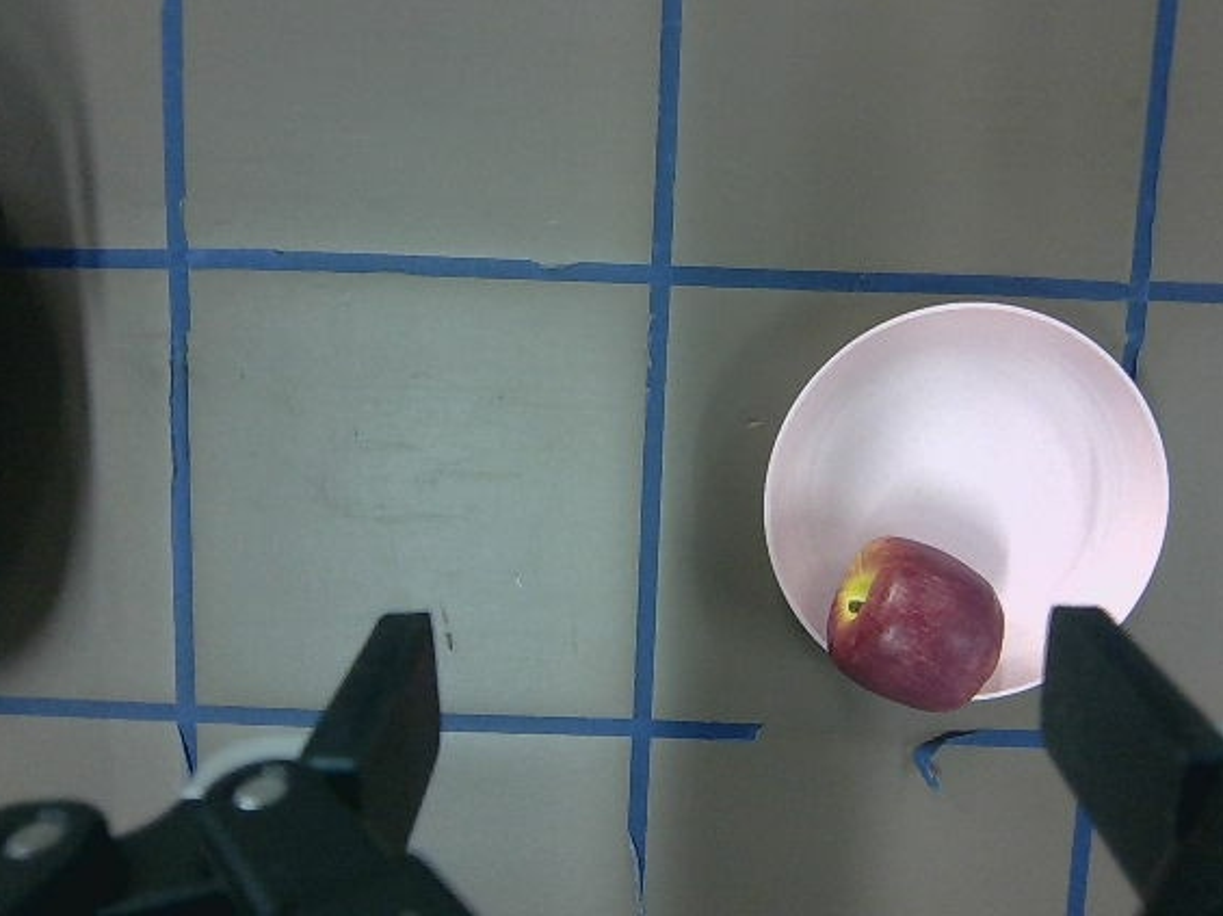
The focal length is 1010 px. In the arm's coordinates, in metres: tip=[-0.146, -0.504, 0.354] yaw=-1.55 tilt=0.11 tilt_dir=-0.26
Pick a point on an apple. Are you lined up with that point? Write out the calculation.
Apple: pixel (914, 629)
Where the gripper would land: (682, 402)
Offset right in the image ≈ 0.099 m
Offset up in the image ≈ -0.095 m
Image right, in the arm's axes = (cos(yaw), sin(yaw)) = (cos(-1.55), sin(-1.55)) = (0.021, -1.000)
Image up, in the arm's axes = (-sin(yaw), cos(yaw)) = (1.000, 0.021)
Move = offset right · image right + offset up · image up = 0.099 · (0.021, -1.000) + (-0.095) · (1.000, 0.021) = (-0.093, -0.101) m
Target = tip + move = (-0.146, -0.504) + (-0.093, -0.101) = (-0.239, -0.605) m
Length of the move = √((-0.093)² + (-0.101)²) = 0.137 m
Lined up (within 0.02 m)? 0.137 ≥ 0.02, so no
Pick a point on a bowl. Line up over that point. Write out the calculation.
Bowl: pixel (977, 429)
Where the gripper would land: (682, 402)
Offset right in the image ≈ 0.148 m
Offset up in the image ≈ -0.016 m
Image right, in the arm's axes = (cos(yaw), sin(yaw)) = (cos(-1.55), sin(-1.55)) = (0.021, -1.000)
Image up, in the arm's axes = (-sin(yaw), cos(yaw)) = (1.000, 0.021)
Move = offset right · image right + offset up · image up = 0.148 · (0.021, -1.000) + (-0.016) · (1.000, 0.021) = (-0.013, -0.148) m
Target = tip + move = (-0.146, -0.504) + (-0.013, -0.148) = (-0.159, -0.652) m
Length of the move = √((-0.013)² + (-0.148)²) = 0.149 m
Lined up before moving (within 0.02 m)? 0.149 ≥ 0.02, so no
